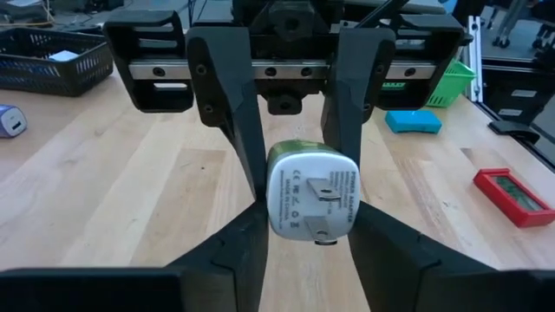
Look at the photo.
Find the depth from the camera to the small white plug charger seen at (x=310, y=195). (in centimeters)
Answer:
9.1 centimeters.
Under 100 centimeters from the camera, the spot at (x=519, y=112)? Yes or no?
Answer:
Yes.
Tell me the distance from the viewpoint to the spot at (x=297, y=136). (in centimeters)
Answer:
33.3 centimeters.
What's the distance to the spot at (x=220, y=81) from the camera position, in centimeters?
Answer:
11.8 centimeters.
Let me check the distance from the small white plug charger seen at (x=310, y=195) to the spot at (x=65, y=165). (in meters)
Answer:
0.277 meters.
